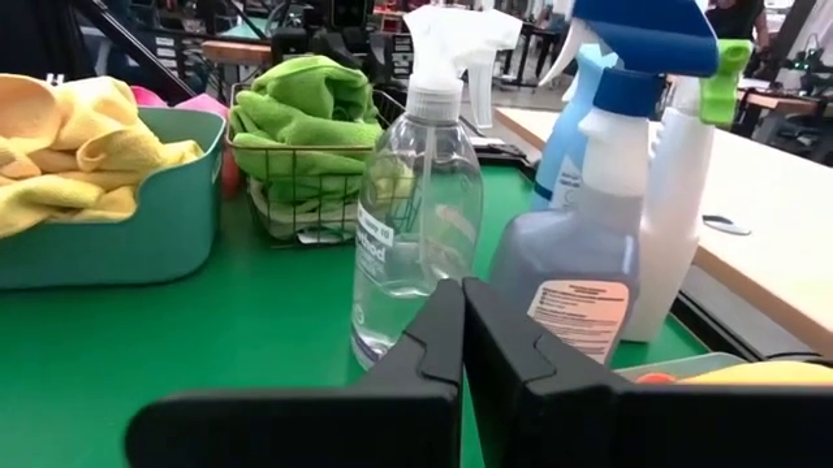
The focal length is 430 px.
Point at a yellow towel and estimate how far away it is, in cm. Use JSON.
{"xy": [82, 151], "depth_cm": 32.0}
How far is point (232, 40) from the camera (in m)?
2.00
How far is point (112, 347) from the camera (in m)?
0.32
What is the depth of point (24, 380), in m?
0.29
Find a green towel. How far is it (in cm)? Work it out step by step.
Pixel: (305, 108)
Edge pixels: (234, 135), (377, 124)
Apparent size = sqrt((377 - 234)**2 + (135 - 124)**2) = 143 px
Physical size ~ 14.0 cm
Depth = focal length * physical size / apparent size = 430 * 14.0 / 143 = 42.1 cm
